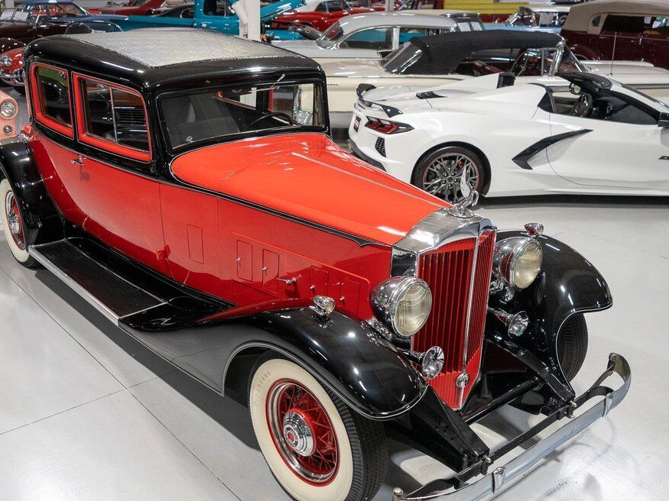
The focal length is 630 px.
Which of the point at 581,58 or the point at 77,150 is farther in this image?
the point at 581,58

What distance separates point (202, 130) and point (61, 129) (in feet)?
4.07

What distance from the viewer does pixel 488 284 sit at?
2891 mm

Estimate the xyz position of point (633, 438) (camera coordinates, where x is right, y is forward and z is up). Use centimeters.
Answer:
(145, 318, -92)

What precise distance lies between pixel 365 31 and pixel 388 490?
8.11 m

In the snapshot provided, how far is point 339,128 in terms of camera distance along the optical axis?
30.3 ft

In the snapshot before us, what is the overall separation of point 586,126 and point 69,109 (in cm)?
466

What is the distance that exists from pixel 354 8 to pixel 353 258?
64.6 feet

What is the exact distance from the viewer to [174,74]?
3.24 metres

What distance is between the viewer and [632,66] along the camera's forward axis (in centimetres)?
947

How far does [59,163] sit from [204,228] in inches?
61.9

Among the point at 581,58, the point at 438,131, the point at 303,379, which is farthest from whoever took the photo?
the point at 581,58

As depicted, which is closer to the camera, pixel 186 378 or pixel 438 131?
pixel 186 378

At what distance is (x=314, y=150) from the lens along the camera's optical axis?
3.49 m

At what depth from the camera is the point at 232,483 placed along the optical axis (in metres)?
2.73

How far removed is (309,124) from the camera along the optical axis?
3.73 meters

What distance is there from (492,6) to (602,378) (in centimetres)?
1712

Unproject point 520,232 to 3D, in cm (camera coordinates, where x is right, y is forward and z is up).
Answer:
(94, 329, 9)

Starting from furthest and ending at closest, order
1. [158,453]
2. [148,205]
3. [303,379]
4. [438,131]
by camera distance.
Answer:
[438,131] → [148,205] → [158,453] → [303,379]

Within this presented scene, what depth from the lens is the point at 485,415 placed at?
8.71 ft

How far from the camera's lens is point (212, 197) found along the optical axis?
307 cm

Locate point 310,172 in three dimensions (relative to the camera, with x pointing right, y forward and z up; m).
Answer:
(-0.12, 3.14, 0.39)
